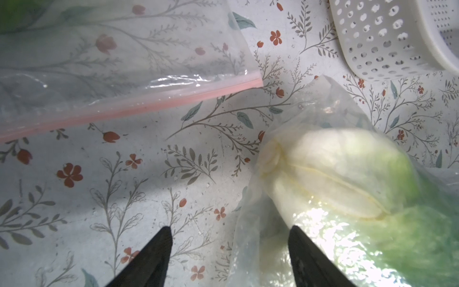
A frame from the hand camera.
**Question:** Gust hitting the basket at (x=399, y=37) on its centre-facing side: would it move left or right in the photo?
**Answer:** right

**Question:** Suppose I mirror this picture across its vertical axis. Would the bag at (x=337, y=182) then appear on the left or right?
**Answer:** left

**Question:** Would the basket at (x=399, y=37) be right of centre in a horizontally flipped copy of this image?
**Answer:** no

